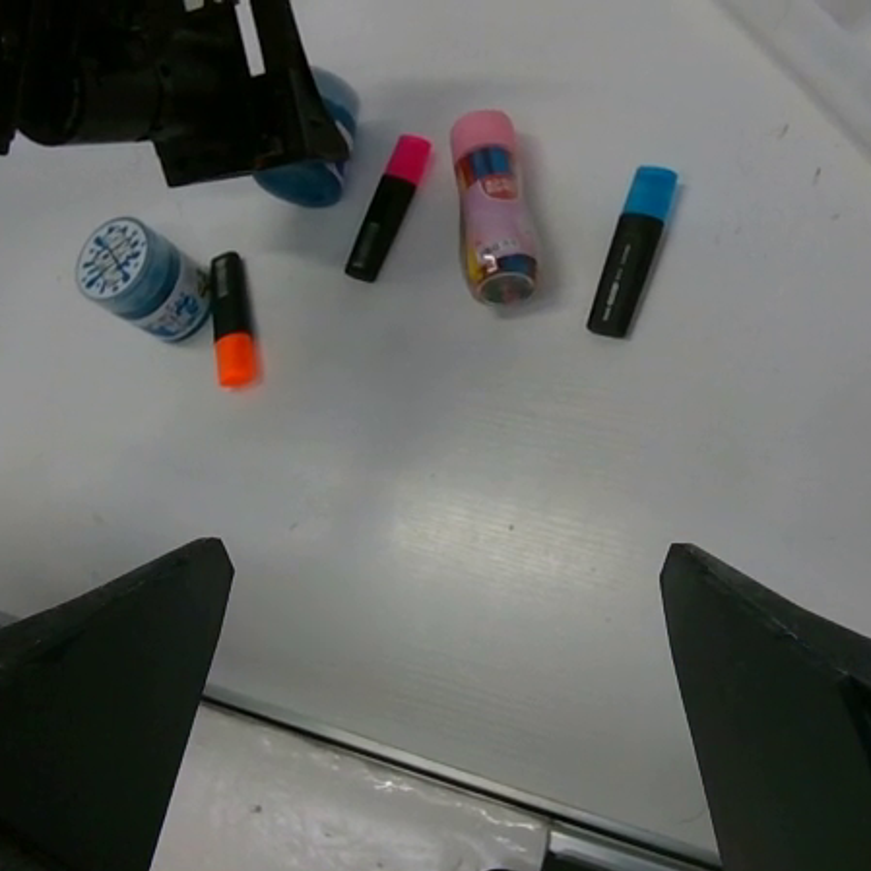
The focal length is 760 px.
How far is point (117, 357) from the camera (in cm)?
57.9
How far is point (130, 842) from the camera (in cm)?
10.9
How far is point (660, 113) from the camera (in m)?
0.473
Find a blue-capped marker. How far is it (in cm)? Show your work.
Pixel: (650, 202)
Endpoints: (607, 337), (660, 168)
Span in the image = √((660 - 607)² + (337 - 168)²) = 177 px
Physical span ≈ 10.7 cm
Distance from the camera = focal length × physical span / span in the image = 760 × 10.7 / 177 = 45.9 cm
